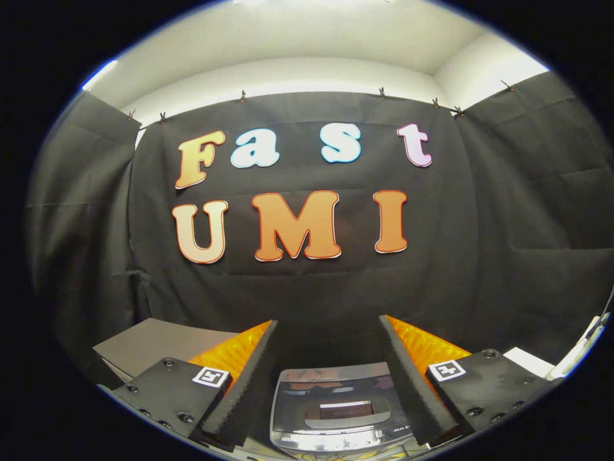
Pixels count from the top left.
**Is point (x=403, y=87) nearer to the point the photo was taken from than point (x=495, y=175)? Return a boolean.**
False

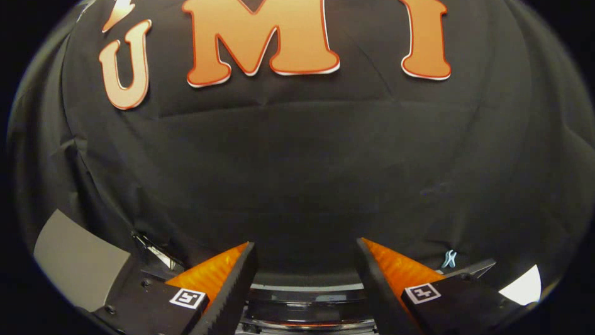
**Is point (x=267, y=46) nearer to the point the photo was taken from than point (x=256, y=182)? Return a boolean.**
True

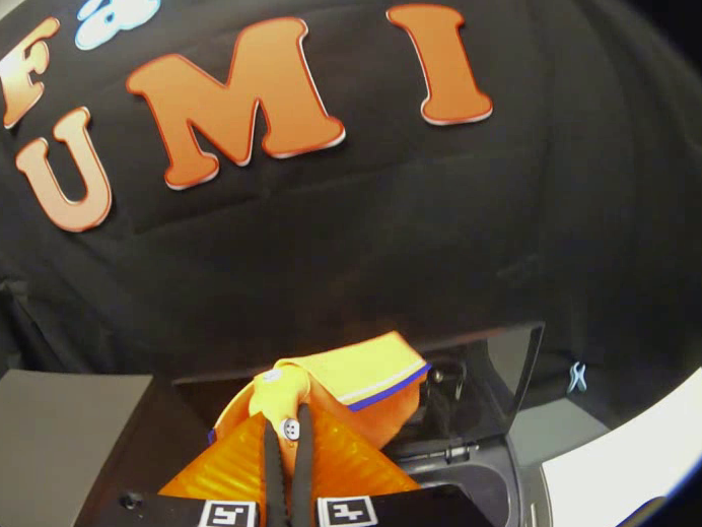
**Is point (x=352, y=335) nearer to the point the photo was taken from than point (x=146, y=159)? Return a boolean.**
False

